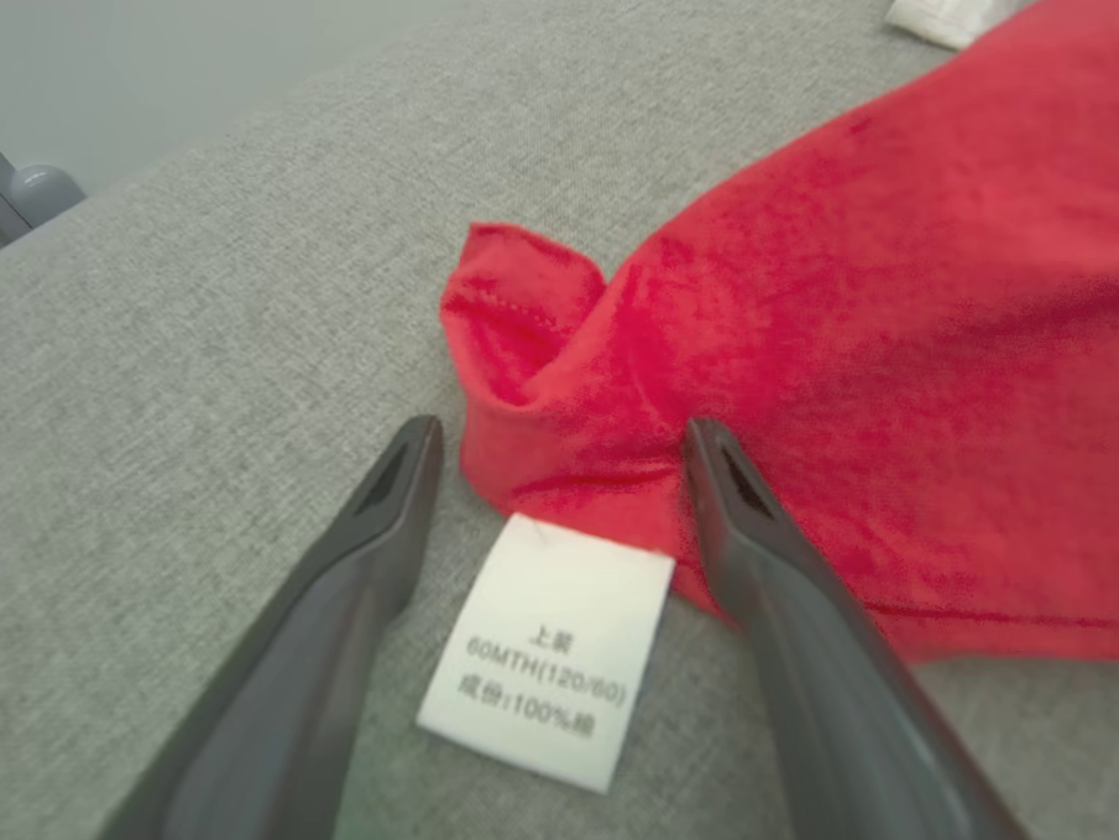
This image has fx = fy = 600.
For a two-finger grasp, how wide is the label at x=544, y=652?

Approx. 2.8 cm.

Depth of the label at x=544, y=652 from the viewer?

Approx. 8.5 cm.

